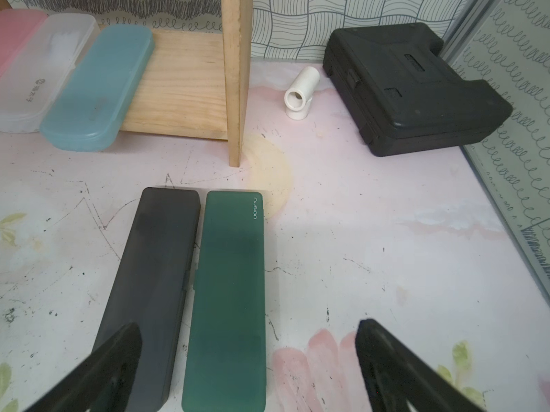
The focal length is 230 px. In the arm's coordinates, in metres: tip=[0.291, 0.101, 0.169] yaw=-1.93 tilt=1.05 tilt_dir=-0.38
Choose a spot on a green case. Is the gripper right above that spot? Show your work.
Green case: pixel (225, 366)
Spot straight below the gripper: (242, 350)
Offset right in the picture ≈ -0.014 m
Offset up in the picture ≈ -0.011 m
Picture right, in the arm's axes = (cos(yaw), sin(yaw)) = (cos(-1.93), sin(-1.93)) = (-0.352, -0.936)
Picture up, in the arm's axes = (-sin(yaw), cos(yaw)) = (0.936, -0.352)
Move = offset right × picture right + offset up × picture up = -0.014 × (-0.352, -0.936) + (-0.011) × (0.936, -0.352) = (-0.005, 0.017) m
Goal = tip + move = (0.291, 0.101) + (-0.005, 0.017) = (0.286, 0.118) m
Distance to move = √((-0.005)² + 0.017²) = 0.018 m
Lined up (within 0.02 m)? 0.018 < 0.02, so yes
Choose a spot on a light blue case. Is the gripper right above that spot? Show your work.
Light blue case: pixel (83, 121)
Spot straight below the gripper: (242, 350)
Offset right in the picture ≈ -0.176 m
Offset up in the picture ≈ 0.193 m
Picture right, in the arm's axes = (cos(yaw), sin(yaw)) = (cos(-1.93), sin(-1.93)) = (-0.352, -0.936)
Picture up, in the arm's axes = (-sin(yaw), cos(yaw)) = (0.936, -0.352)
Move = offset right × picture right + offset up × picture up = -0.176 × (-0.352, -0.936) + 0.193 × (0.936, -0.352) = (0.243, 0.097) m
Goal = tip + move = (0.291, 0.101) + (0.243, 0.097) = (0.534, 0.198) m
Distance to move = √(0.243² + 0.097²) = 0.262 m
Lined up (within 0.02 m)? 0.262 ≥ 0.02, so no
